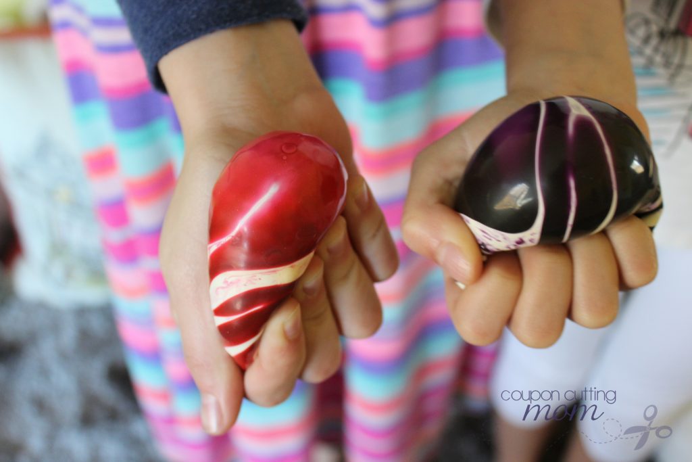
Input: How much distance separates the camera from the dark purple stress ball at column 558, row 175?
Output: 10.6 inches
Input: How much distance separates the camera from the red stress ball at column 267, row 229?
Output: 10.4 inches
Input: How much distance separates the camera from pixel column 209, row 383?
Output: 11.5 inches
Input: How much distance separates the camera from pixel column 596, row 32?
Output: 12.8 inches
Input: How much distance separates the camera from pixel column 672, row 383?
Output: 12.9 inches
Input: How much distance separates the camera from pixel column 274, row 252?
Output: 10.5 inches
